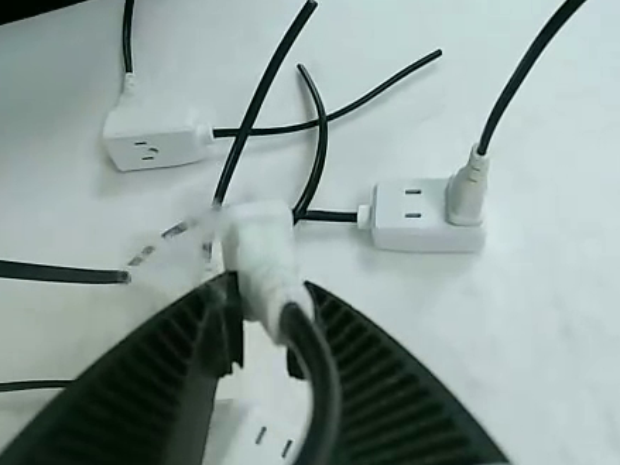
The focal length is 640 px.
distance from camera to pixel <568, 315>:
10.6 inches.
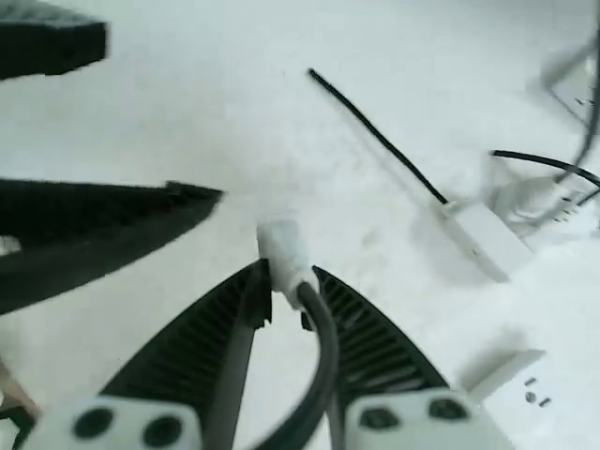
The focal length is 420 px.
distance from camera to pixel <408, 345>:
3.8 inches.
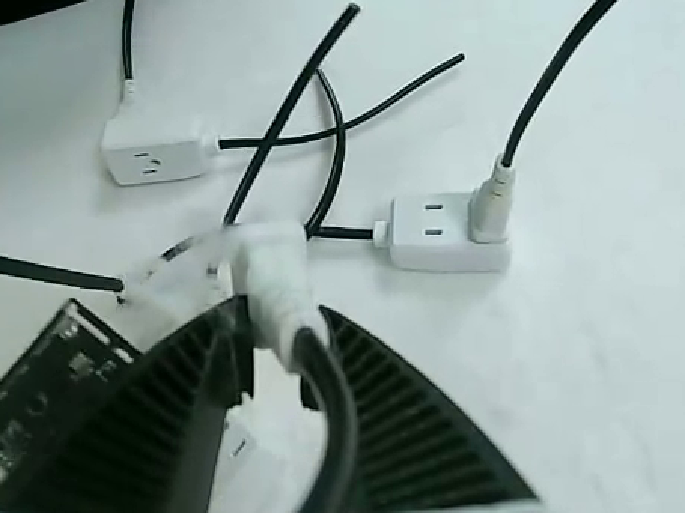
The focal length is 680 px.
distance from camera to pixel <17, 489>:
3.3 inches.
